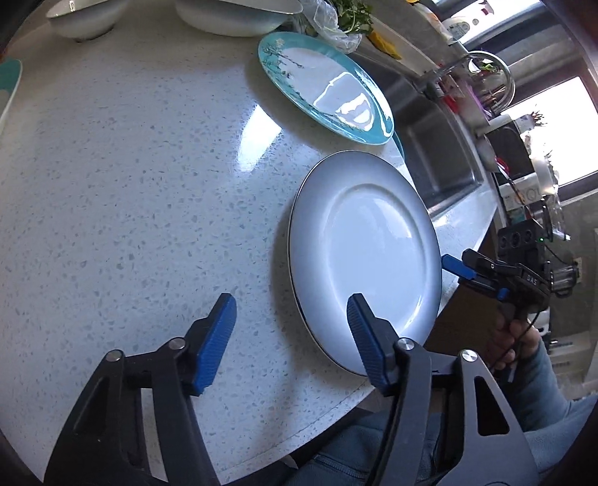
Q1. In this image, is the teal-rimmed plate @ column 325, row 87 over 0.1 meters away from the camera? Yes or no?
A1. yes

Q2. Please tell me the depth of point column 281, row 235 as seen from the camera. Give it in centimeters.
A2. 16.4 centimeters

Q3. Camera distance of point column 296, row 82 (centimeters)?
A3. 19.2 centimeters

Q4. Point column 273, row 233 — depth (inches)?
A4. 6.3 inches

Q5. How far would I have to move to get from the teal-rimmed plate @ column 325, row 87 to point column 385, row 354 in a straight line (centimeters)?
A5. 25.2 centimeters

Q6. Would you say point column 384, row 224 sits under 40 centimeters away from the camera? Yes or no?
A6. yes

